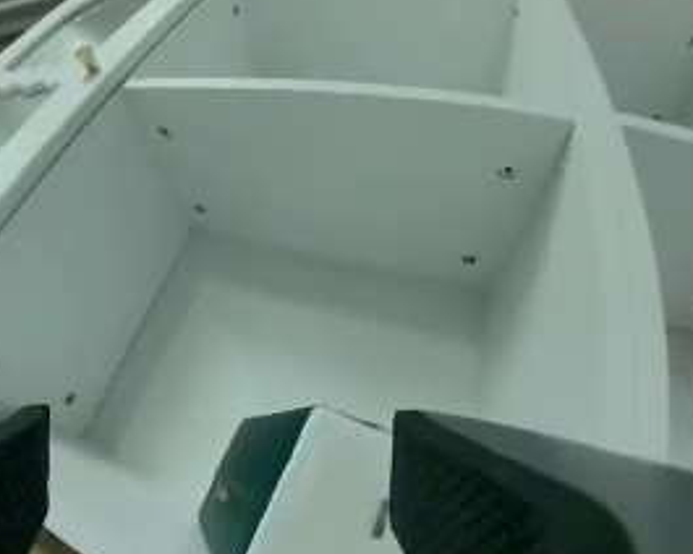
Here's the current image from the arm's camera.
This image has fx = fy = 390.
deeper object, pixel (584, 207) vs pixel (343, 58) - Pixel (343, 58).
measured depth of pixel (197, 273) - 19 inches.
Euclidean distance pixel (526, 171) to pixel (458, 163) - 2 inches.
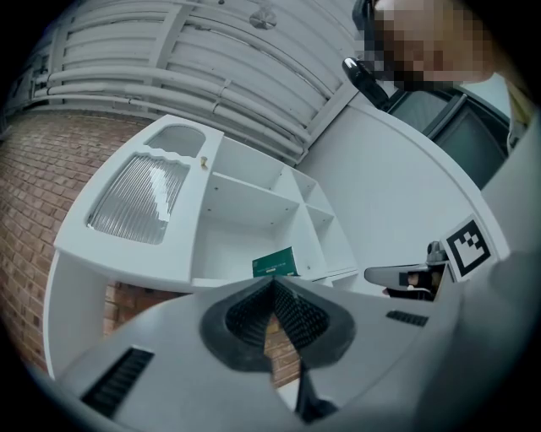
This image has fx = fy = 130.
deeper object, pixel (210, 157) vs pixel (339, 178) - Pixel (339, 178).
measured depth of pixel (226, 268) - 18 inches.
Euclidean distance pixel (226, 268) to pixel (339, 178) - 47 inches.
